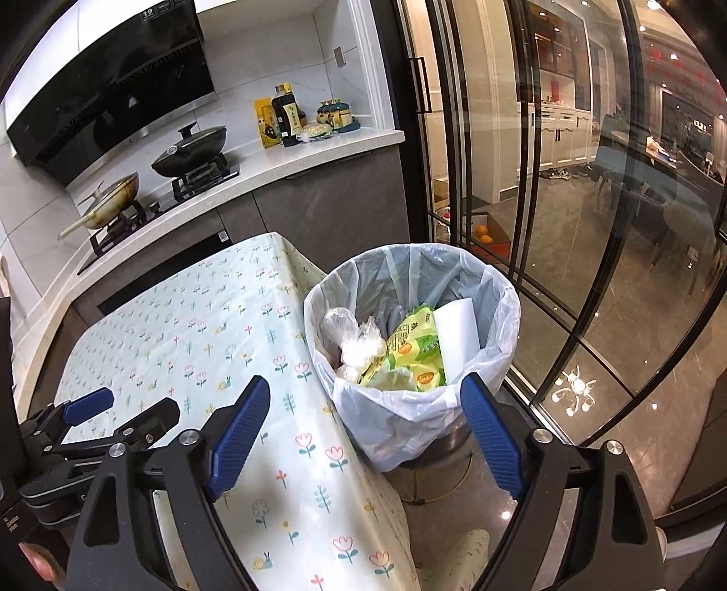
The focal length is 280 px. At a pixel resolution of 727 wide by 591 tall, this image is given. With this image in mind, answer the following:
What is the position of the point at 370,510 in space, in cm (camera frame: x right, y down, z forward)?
(0.3, 15.7, 17.5)

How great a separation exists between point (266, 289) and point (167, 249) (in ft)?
1.951

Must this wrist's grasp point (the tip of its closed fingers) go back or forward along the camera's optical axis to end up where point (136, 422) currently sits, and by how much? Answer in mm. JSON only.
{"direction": "back", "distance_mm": 24}

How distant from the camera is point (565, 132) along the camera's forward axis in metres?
0.374

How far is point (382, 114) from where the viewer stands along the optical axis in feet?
2.691

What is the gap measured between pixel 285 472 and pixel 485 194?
80.4cm

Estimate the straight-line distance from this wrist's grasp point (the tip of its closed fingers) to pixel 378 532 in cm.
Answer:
13.7

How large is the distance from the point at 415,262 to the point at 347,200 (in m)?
0.590

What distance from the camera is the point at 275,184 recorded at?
765 millimetres

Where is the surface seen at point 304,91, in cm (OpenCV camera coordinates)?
(-29.1, -102.4, 103.8)

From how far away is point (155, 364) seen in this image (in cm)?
32.5

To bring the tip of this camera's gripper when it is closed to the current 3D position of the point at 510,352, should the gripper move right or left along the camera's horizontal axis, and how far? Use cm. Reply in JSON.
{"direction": "right", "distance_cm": 13.6}

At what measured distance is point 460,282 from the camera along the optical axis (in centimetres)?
39.0

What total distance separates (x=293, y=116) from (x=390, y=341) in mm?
960

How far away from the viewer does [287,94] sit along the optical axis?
81.4 cm

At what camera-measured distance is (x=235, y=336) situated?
33.4 centimetres

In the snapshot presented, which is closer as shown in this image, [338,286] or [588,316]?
[338,286]

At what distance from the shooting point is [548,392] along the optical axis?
0.795m

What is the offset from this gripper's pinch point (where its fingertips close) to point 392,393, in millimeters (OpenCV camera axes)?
(22, 38, 103)

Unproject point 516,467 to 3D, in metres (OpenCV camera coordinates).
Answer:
(0.044, 0.047, 0.063)

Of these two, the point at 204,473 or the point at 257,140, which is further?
the point at 257,140

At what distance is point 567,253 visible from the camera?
0.527 metres

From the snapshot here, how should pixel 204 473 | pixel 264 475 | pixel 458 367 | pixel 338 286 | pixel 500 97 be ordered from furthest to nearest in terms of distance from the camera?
1. pixel 500 97
2. pixel 338 286
3. pixel 458 367
4. pixel 264 475
5. pixel 204 473

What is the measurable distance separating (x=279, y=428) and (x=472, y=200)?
32.14 inches

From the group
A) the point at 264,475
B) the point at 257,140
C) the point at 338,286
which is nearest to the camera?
the point at 264,475

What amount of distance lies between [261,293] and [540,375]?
0.876 meters

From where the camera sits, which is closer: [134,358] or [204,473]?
[204,473]
